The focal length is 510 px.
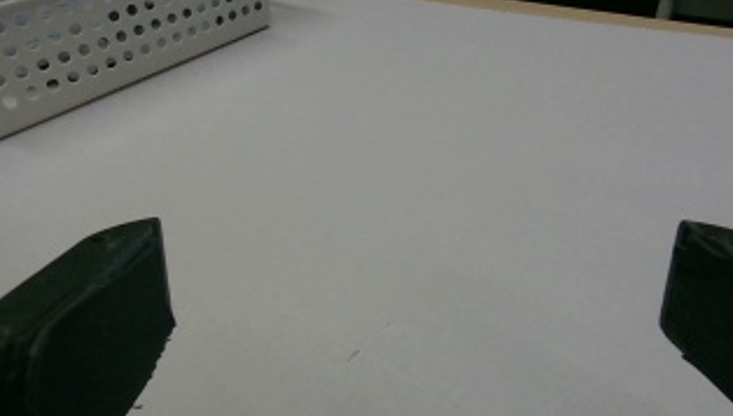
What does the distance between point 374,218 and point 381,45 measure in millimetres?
237

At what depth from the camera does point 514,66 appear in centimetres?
38.8

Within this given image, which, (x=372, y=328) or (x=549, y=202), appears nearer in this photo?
(x=372, y=328)

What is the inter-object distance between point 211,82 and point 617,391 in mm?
355

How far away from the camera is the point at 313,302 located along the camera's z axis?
217 millimetres

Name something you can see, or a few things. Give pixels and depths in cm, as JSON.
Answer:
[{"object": "basket", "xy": [94, 29], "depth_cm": 37.0}]

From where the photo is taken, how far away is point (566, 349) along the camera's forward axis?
0.190 meters

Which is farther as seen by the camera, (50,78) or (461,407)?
(50,78)

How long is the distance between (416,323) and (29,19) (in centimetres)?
32.8

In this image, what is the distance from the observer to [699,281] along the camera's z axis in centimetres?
8.0

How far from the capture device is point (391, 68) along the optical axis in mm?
403

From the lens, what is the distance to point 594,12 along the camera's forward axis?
1.569 feet

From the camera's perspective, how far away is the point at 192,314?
0.217m

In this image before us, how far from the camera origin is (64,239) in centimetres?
26.5

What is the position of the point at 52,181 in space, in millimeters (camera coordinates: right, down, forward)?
(-193, -17, 310)

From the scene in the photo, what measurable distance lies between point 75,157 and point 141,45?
11.9 cm

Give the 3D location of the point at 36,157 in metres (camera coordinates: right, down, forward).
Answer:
(-0.219, -0.033, 0.334)

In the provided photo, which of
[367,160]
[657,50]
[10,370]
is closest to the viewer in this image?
[10,370]
